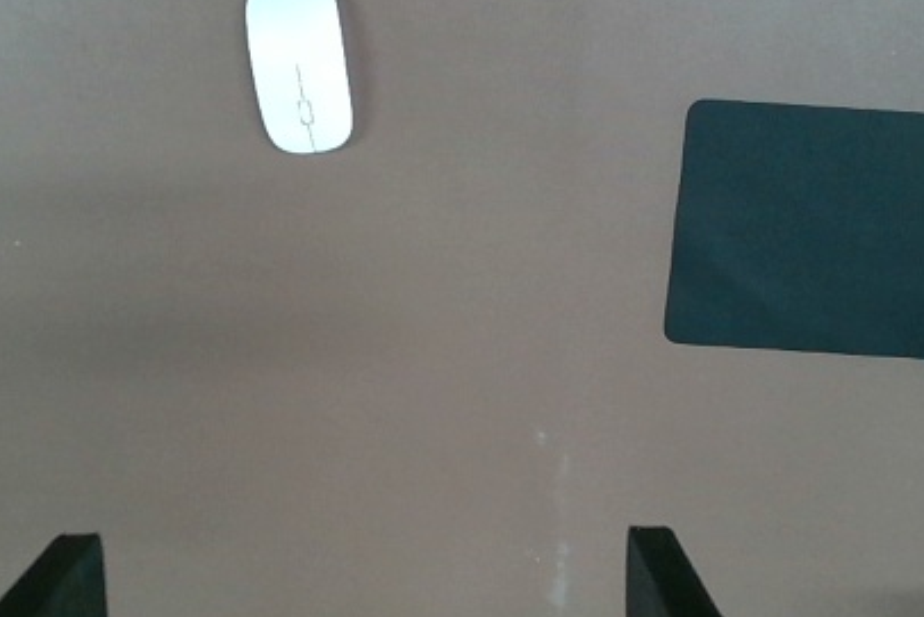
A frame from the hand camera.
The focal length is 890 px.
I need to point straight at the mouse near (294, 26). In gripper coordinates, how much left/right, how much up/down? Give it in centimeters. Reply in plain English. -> To center the mouse near (294, 26) on the tool axis, the gripper moves 7.3 cm to the left and 14.4 cm up.
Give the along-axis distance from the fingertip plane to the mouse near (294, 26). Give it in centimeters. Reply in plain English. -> Projected onto the approach axis, the distance from the fingertips to the mouse near (294, 26) comes to 40.2 cm.
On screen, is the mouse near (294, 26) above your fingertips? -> Yes.
